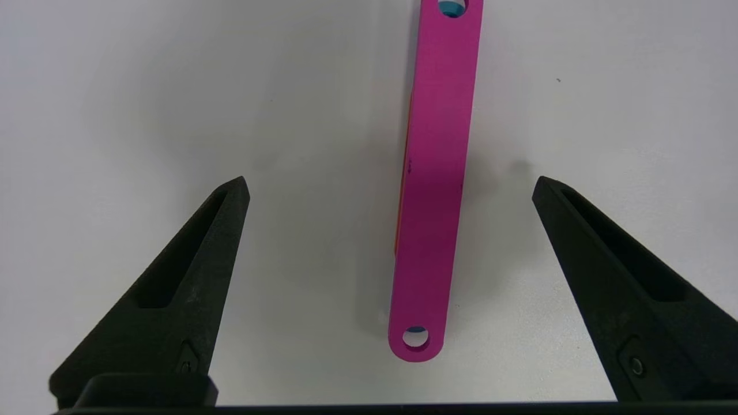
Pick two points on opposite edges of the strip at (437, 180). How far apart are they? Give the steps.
Actual span ≈ 2.0 cm
Edges: (402, 176), (463, 183)
Apparent span = √((463 − 402)² + (183 − 176)²) = 61 px
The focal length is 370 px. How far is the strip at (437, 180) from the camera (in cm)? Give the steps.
Distance from the camera = focal length × actual span / apparent span = 370 × 2.0 / 61 = 12.1 cm
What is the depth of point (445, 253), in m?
0.122
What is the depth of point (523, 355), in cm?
14.5
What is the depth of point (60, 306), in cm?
14.7
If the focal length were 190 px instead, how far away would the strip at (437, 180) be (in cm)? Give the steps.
Distance from the camera = focal length × actual span / apparent span = 190 × 2.0 / 61 = 6.2 cm
